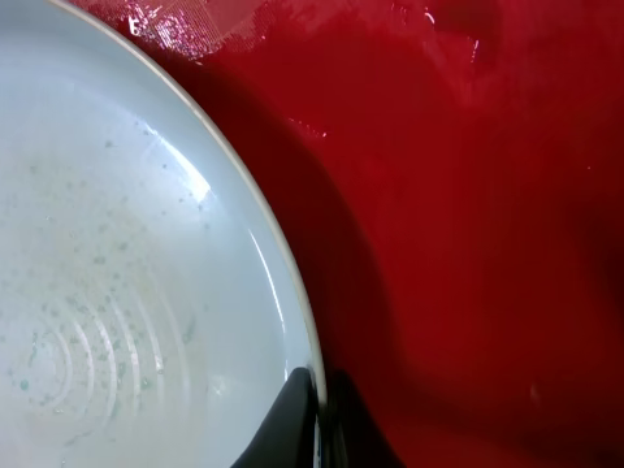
I want to know how far the smeared plate @ (78, 261) is from the tray @ (493, 195). In metres, please. Number only. -> 0.102
Judging from the image, how far is the spot at (169, 50) from the spot at (360, 95) in metres? Number only. -> 0.046
How far are the spot at (159, 73) and the spot at (150, 375) from each other in metres? Number only. -> 0.076
Tell me which of the tray @ (493, 195) and the smeared plate @ (78, 261) is more distant from the lens. -> smeared plate
distance camera the spot at (141, 256)
In metres, please. Number only. -> 0.106
Is the spot at (90, 313) or is the spot at (360, 95) the farther one from the camera? -> spot at (90, 313)
For my depth test, please say which of the spot at (159, 73) and the spot at (150, 375) is the farther object. -> spot at (150, 375)
